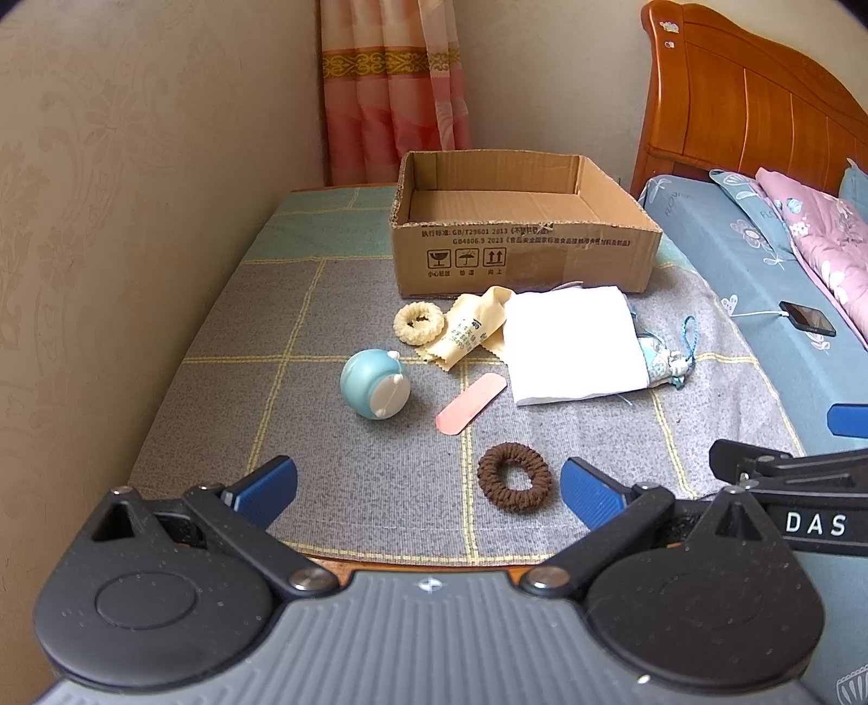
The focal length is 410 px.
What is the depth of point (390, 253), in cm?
43.2
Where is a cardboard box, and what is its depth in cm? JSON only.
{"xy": [535, 238], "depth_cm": 32.8}
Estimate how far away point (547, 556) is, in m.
0.207
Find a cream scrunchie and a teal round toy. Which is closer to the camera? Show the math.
Cream scrunchie: pixel (420, 321), depth ≈ 34.8 cm
Teal round toy: pixel (375, 385), depth ≈ 25.2 cm
Comparison: 25.2 < 34.8
Closer: teal round toy
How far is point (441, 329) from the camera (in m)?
0.336
